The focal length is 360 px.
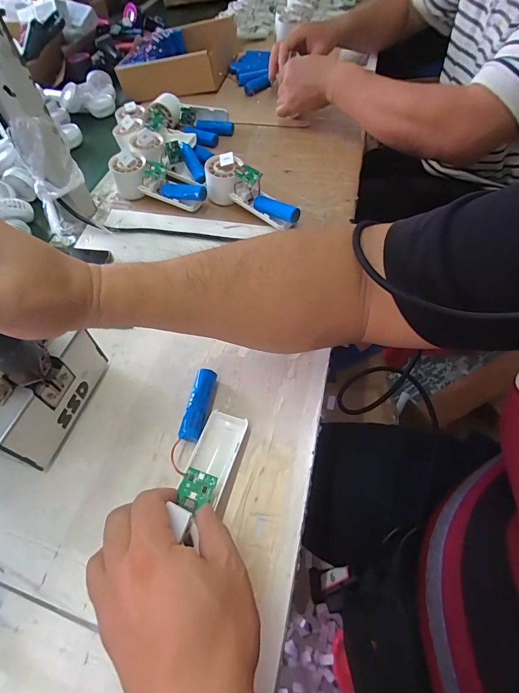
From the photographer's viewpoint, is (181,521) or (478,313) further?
(181,521)

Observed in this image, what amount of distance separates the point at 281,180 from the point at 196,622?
55.7cm

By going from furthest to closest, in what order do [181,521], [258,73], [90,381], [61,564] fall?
[258,73] > [90,381] > [61,564] > [181,521]

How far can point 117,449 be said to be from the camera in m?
0.356

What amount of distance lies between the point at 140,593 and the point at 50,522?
0.532ft

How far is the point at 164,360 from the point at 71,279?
0.187 m

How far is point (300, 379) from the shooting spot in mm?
390

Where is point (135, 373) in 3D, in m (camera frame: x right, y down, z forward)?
(-0.142, 0.028, 0.399)

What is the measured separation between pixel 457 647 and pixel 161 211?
1.894 feet

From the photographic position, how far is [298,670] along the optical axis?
0.829 meters

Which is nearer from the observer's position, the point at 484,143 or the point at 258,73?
the point at 484,143

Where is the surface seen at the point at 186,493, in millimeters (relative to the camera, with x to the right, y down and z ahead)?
(-62, 118, 300)

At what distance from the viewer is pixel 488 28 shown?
607mm

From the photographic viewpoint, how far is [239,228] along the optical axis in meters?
0.515

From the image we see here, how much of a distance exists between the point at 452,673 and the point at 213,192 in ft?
1.837

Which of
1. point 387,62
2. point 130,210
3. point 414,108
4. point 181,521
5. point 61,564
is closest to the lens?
point 181,521

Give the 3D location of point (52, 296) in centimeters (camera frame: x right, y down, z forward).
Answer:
(-13.3, -3.2, 21.7)

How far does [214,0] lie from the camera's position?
119.1 cm

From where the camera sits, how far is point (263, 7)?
3.324 ft

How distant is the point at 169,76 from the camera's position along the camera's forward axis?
72.7 centimetres

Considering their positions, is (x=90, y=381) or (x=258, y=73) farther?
(x=258, y=73)

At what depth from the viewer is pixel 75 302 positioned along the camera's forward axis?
233mm

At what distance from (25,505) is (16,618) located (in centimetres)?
8.4
